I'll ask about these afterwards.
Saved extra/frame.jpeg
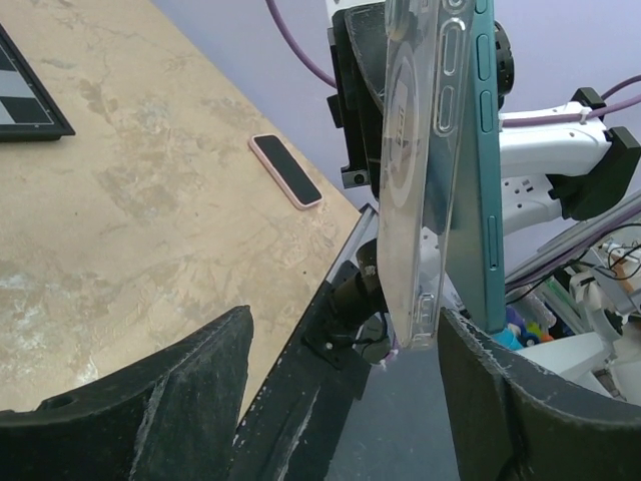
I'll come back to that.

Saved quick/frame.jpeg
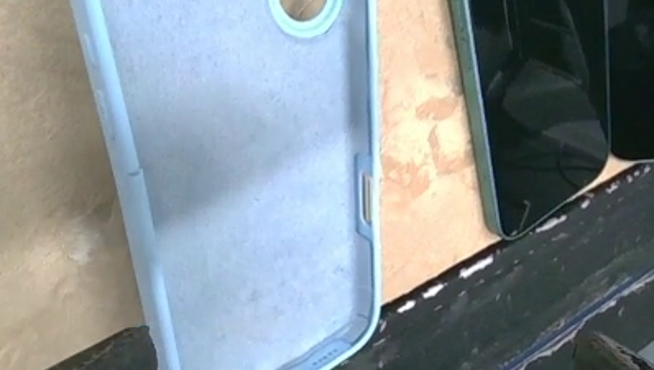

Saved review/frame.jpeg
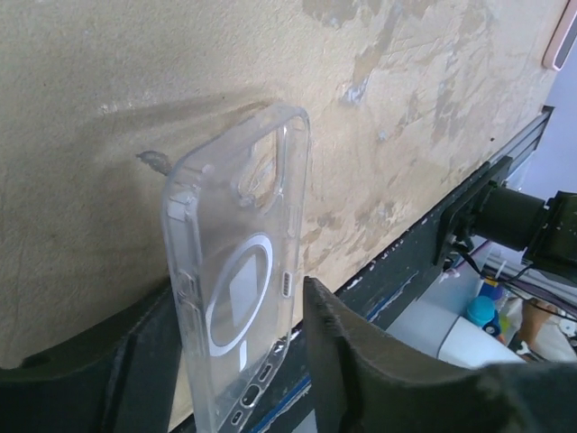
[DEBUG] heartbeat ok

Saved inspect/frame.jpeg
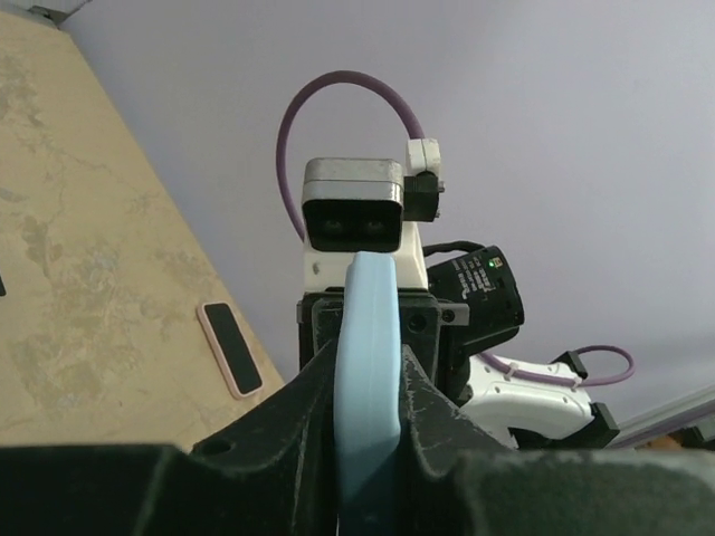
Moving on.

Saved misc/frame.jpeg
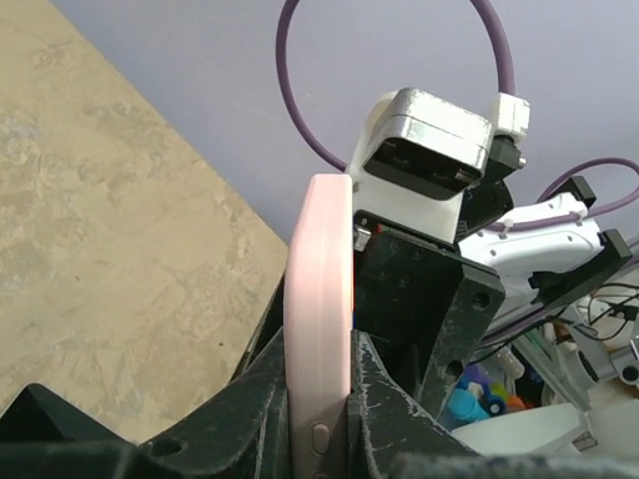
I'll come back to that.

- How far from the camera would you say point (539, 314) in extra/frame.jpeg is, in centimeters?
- Seen from the camera, point (539, 314) in extra/frame.jpeg lies at a depth of 107.4 cm.
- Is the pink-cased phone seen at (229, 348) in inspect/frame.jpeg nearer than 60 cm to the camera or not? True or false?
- false
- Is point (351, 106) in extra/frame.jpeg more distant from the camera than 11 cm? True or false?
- true
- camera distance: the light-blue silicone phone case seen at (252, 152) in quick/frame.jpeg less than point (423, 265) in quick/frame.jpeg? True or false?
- true
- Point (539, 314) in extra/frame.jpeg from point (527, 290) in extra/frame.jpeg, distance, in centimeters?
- The distance from point (539, 314) in extra/frame.jpeg to point (527, 290) in extra/frame.jpeg is 32.6 cm.
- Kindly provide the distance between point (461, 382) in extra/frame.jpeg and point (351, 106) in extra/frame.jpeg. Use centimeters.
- Straight-line distance, point (461, 382) in extra/frame.jpeg to point (351, 106) in extra/frame.jpeg: 17.2 cm.
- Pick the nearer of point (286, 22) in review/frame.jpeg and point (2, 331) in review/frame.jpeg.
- Between point (286, 22) in review/frame.jpeg and point (2, 331) in review/frame.jpeg, the one that comes first in depth is point (2, 331) in review/frame.jpeg.
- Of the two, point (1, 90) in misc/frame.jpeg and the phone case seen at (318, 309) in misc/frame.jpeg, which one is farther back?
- Ranking point (1, 90) in misc/frame.jpeg and the phone case seen at (318, 309) in misc/frame.jpeg by depth, the farther comes out as point (1, 90) in misc/frame.jpeg.
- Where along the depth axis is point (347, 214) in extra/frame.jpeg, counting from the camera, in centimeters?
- The picture puts point (347, 214) in extra/frame.jpeg at a depth of 82.5 cm.
